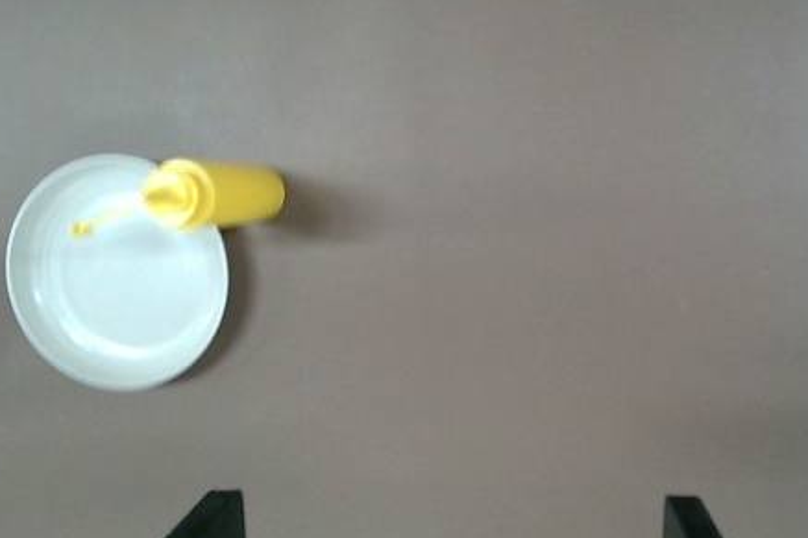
**If the end effector should aim straight at the yellow squeeze bottle, what in-plane move is needed, in mm? Tell me briefly.**
Adjust 195 millimetres left and 62 millimetres up.

**Estimate how much forward motion is left before the fingertips draw even with the yellow squeeze bottle. Report lengths in mm. Tell me briefly.**
Estimated 314 millimetres.

